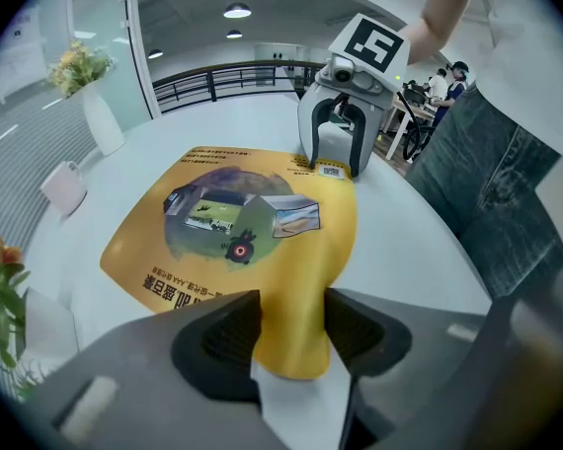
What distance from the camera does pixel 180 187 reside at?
178 millimetres

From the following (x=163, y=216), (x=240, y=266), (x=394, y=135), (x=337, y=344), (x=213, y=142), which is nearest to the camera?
(x=337, y=344)

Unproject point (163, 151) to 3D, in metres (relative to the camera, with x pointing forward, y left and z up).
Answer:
(0.246, 0.248, 0.150)

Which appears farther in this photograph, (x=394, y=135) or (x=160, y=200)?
(x=394, y=135)

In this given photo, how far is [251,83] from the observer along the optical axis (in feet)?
13.620

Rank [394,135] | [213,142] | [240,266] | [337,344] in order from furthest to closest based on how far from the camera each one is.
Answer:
[394,135] → [213,142] → [240,266] → [337,344]

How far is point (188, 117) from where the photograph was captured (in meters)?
0.376

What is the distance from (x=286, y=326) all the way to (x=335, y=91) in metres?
0.252

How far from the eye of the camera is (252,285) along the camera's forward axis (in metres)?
0.112

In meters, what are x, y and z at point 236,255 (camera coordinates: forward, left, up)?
(0.127, 0.039, -0.026)

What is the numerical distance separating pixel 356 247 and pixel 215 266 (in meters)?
0.128

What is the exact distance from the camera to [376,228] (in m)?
0.145

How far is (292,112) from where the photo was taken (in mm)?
361

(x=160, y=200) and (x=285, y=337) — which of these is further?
(x=160, y=200)

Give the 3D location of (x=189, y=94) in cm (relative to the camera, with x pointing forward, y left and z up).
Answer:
(348.2, 312.1, 425.9)

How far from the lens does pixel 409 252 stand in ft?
0.419

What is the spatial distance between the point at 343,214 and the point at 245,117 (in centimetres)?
36.1

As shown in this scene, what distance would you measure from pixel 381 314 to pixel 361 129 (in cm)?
20.1

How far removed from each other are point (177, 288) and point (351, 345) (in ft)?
0.435

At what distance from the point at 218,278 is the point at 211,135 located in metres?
0.298

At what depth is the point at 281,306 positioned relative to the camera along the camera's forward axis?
0.339 feet

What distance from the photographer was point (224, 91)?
3970 millimetres

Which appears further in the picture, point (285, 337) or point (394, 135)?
point (394, 135)
